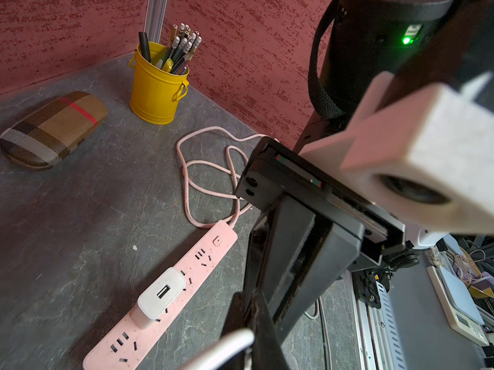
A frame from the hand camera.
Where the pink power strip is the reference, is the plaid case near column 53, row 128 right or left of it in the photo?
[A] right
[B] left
[B]
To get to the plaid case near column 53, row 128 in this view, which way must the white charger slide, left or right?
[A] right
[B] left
[B]
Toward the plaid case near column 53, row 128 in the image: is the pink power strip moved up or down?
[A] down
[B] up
[B]
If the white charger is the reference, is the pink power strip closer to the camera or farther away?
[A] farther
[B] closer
[A]
